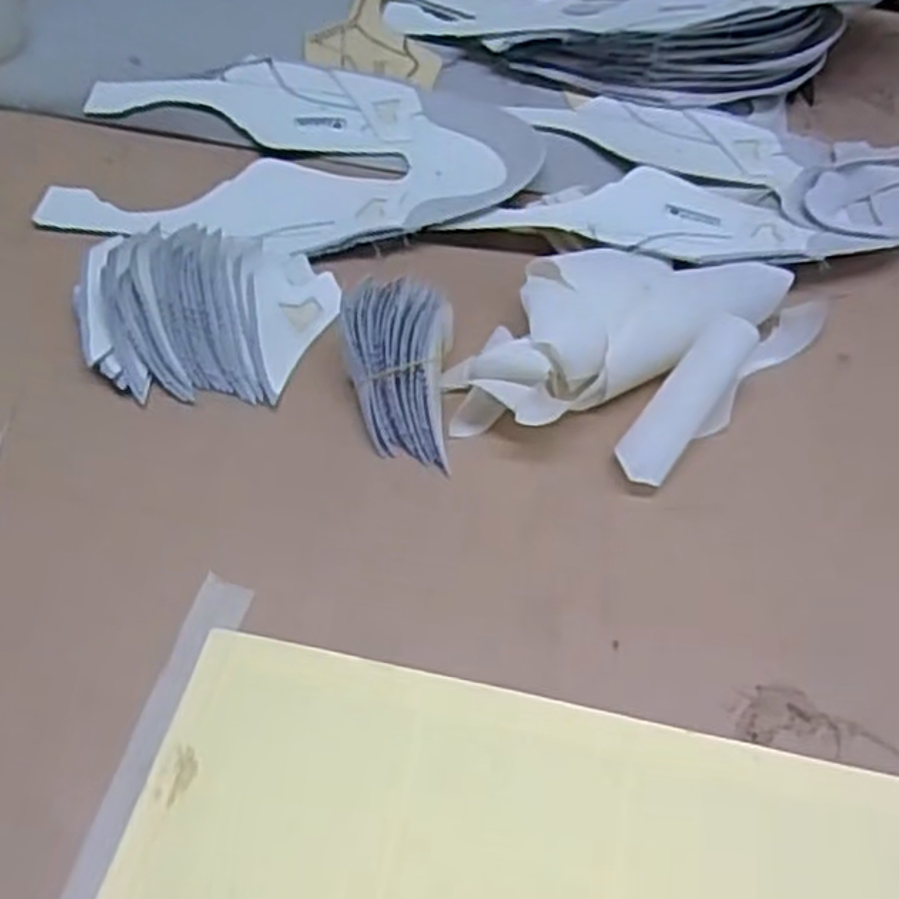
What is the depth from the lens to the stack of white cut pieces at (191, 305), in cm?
47.4
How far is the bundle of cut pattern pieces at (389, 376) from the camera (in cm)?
45.2
